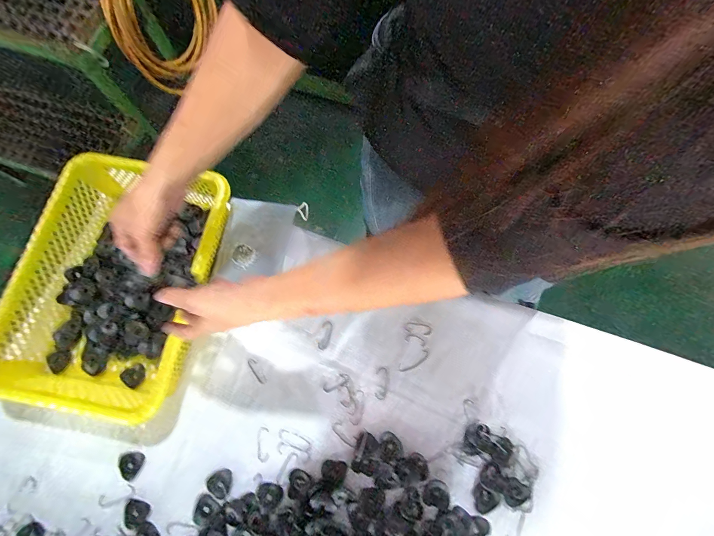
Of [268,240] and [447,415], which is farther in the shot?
[268,240]

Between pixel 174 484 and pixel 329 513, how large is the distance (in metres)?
0.220

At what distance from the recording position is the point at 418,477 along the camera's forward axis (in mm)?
452

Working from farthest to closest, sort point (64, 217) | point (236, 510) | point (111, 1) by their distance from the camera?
point (111, 1)
point (64, 217)
point (236, 510)

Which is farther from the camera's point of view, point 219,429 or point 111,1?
point 111,1

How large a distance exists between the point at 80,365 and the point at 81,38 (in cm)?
89.0

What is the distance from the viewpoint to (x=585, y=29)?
10.56 inches

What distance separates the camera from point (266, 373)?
49.6 centimetres

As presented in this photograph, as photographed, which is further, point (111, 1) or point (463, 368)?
point (111, 1)

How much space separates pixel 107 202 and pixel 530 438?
2.510ft

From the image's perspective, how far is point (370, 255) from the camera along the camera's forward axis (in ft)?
0.854

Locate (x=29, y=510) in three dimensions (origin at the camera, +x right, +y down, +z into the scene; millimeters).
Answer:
(-444, 329, 447)

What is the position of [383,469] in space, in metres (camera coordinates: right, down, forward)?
(0.037, 0.278, 0.455)

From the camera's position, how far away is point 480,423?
0.471 m

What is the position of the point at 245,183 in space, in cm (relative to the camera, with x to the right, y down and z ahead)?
(-18.4, -13.9, 54.5)

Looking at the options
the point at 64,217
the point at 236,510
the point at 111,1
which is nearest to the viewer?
the point at 236,510

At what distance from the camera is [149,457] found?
46.7cm

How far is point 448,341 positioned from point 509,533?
0.845ft

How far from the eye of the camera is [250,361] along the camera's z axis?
0.500 meters

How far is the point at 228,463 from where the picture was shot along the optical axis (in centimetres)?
46.3

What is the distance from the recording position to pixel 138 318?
49.8 cm

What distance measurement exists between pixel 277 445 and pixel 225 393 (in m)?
0.110

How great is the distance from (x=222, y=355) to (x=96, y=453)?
0.685ft
